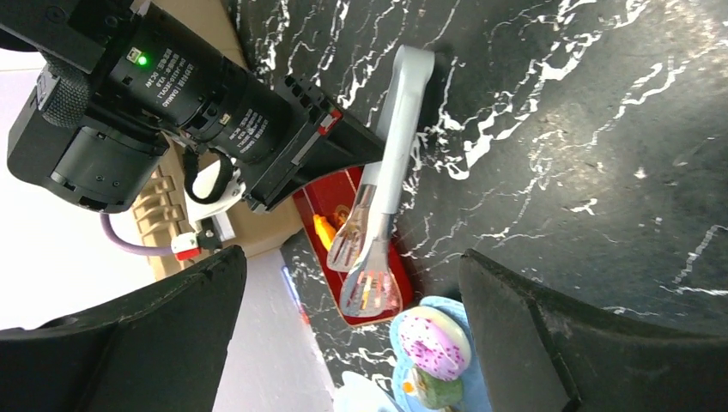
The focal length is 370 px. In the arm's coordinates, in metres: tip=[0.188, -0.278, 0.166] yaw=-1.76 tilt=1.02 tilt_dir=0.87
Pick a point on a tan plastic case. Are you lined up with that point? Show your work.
Tan plastic case: pixel (263, 231)
Going straight down, the gripper lands at: (555, 177)
Gap right in the picture ≈ -0.337 m
Gap up in the picture ≈ -0.169 m
Picture right, in the arm's axes = (cos(yaw), sin(yaw)) = (cos(-1.76), sin(-1.76)) = (-0.188, -0.982)
Picture up, in the arm's axes = (-sin(yaw), cos(yaw)) = (0.982, -0.188)
Move = gap right × picture right + gap up × picture up = -0.337 × (-0.188, -0.982) + (-0.169) × (0.982, -0.188) = (-0.103, 0.363) m
Goal = tip + move = (0.188, -0.278) + (-0.103, 0.363) = (0.085, 0.085) m
Distance to move = √((-0.103)² + 0.363²) = 0.377 m
Lined up (within 0.02 m)? 0.377 ≥ 0.02, so no
